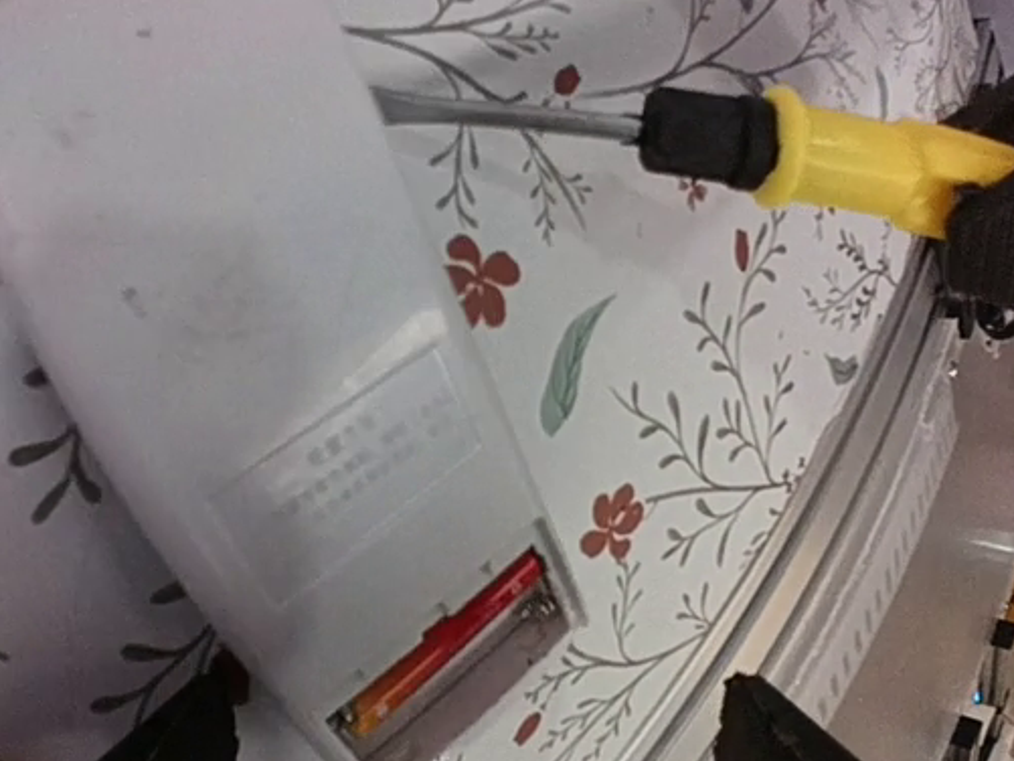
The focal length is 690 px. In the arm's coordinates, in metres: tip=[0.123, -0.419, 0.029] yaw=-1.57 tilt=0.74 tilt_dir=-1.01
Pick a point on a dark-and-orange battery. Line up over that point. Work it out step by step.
Dark-and-orange battery: at (462, 628)
Where the gripper would land: (434, 686)
Offset right in the picture ≈ 0.006 m
Offset up in the picture ≈ 0.009 m
Picture right, in the arm's axes = (cos(yaw), sin(yaw)) = (cos(-1.57), sin(-1.57)) = (0.001, -1.000)
Picture up, in the arm's axes = (-sin(yaw), cos(yaw)) = (1.000, 0.001)
Move = offset right × picture right + offset up × picture up = 0.006 × (0.001, -1.000) + 0.009 × (1.000, 0.001) = (0.009, -0.006) m
Target = tip + move = (0.123, -0.419) + (0.009, -0.006) = (0.132, -0.425) m
Length of the move = √(0.009² + (-0.006)²) = 0.011 m
Already lined up (within 0.02 m)? 0.011 < 0.02, so yes
